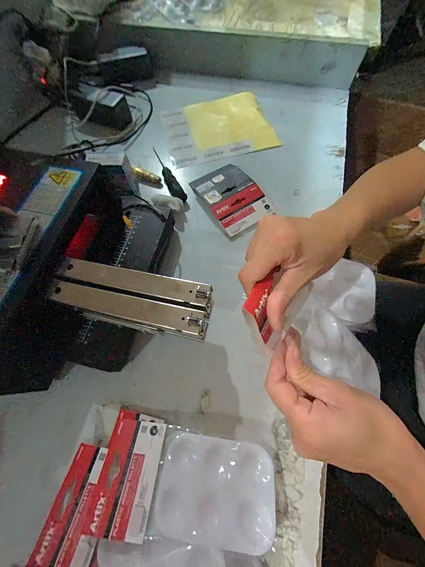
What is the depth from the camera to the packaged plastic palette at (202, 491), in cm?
24.6
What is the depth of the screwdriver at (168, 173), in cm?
44.8
